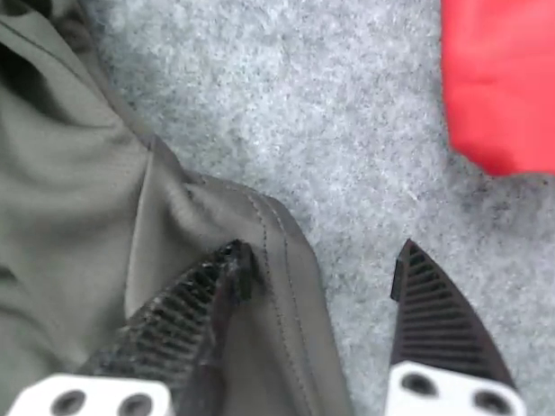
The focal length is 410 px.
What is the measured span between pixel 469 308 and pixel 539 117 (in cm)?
5.0

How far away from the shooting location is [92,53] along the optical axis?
12.1cm

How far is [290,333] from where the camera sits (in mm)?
129

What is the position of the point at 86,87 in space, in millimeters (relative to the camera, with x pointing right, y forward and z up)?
(-53, 113, 33)

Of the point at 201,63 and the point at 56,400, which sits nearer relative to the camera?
the point at 56,400

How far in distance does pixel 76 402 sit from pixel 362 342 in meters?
0.091

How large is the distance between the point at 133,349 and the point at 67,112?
0.231 feet

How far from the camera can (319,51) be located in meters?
0.130

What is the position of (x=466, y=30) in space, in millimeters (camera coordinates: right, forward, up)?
(52, 112, 49)

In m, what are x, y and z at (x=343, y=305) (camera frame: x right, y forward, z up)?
(0.022, 0.137, -0.032)

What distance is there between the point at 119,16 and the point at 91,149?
4.3 centimetres

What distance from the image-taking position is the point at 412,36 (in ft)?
0.433

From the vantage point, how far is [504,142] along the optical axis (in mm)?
100

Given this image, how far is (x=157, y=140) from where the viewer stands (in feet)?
0.408

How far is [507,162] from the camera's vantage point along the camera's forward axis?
99 mm

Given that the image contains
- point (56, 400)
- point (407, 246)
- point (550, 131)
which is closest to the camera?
point (56, 400)

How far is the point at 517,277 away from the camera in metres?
0.141

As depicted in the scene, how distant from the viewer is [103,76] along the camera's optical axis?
0.401 feet

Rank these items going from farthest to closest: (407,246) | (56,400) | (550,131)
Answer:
(407,246), (550,131), (56,400)

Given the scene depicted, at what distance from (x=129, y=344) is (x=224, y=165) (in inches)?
2.41

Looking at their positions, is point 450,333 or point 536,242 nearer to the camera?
point 450,333

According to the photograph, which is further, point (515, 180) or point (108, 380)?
point (515, 180)

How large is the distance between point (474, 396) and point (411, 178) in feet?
0.246
